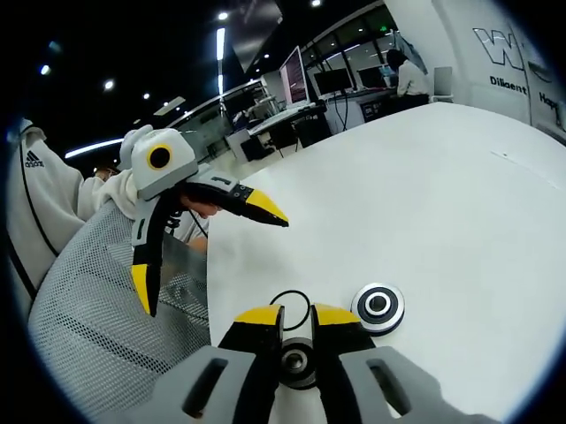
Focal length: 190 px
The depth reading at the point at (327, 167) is 378 mm.
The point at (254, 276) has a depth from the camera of 215 mm.
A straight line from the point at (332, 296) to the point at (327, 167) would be 286 mm long.
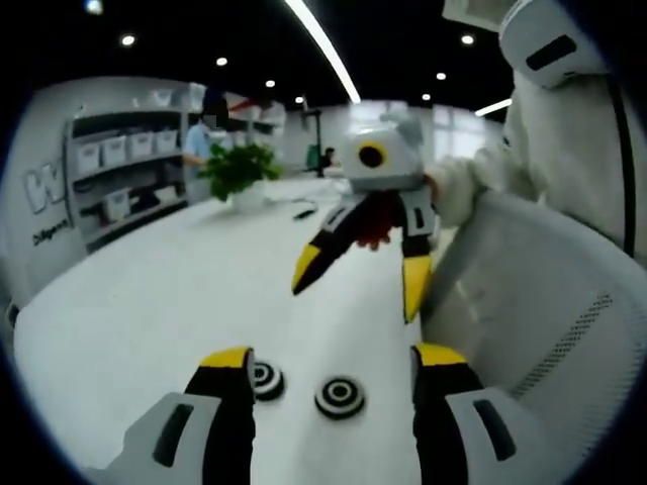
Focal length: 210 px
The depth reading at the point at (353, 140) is 177 mm.
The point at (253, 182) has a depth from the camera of 779 mm.
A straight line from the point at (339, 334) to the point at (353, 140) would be 215 mm long.
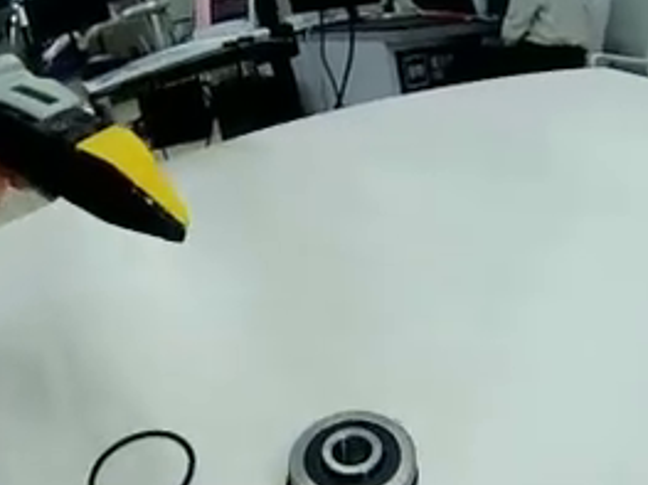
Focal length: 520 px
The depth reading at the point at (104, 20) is 2914 mm.
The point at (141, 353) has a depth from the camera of 247 mm.
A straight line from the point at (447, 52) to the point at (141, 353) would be 1928 mm long.
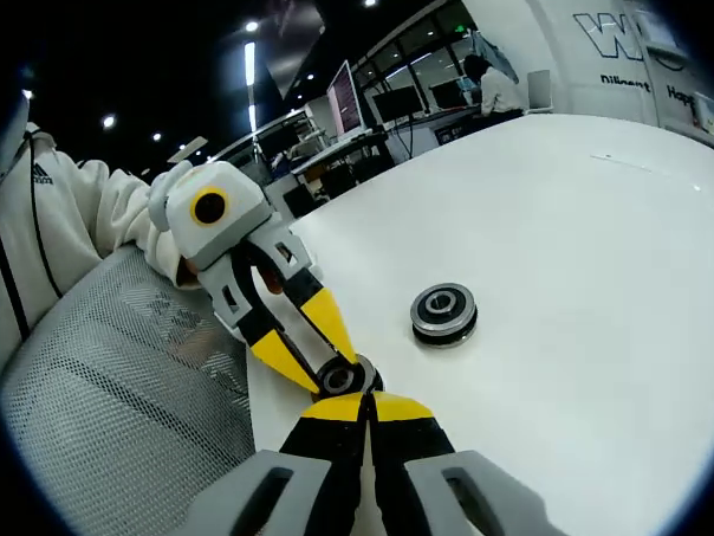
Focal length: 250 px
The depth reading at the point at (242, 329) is 144 mm.
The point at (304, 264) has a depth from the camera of 164 mm.
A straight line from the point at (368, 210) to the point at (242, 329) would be 317 mm long.
